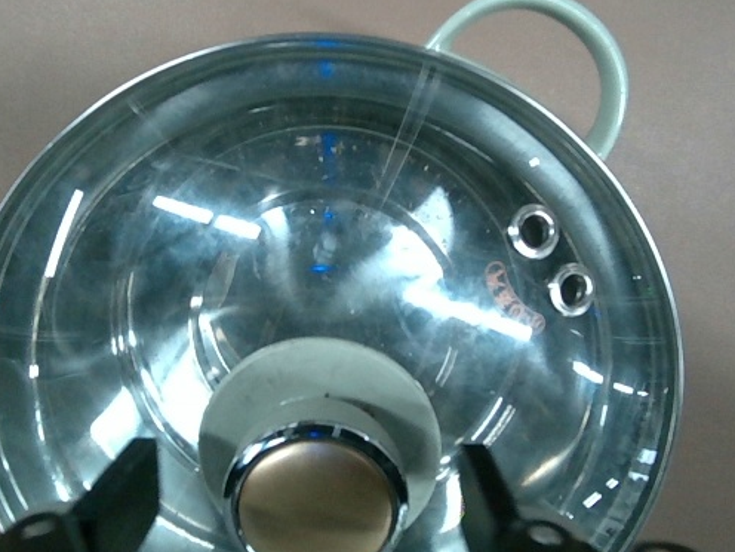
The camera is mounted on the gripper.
Compute the depth of the tan knob seen at x=319, y=500 in camera coordinates. Use centimetres. A rough figure will do.
Answer: 13
How far does the camera sit from pixel x=559, y=115 in centimetres? A rough figure will do.
Answer: 31
What's the distance from my viewpoint to pixel x=288, y=276 in centimetres? A rough figure will do.
Answer: 21
Pixel x=282, y=138 is how far from the camera in centimetres? A rough figure will do.
Answer: 19
Is pixel x=295, y=39 nearer the camera than pixel x=190, y=420, or is it the reverse?
Answer: pixel x=295, y=39
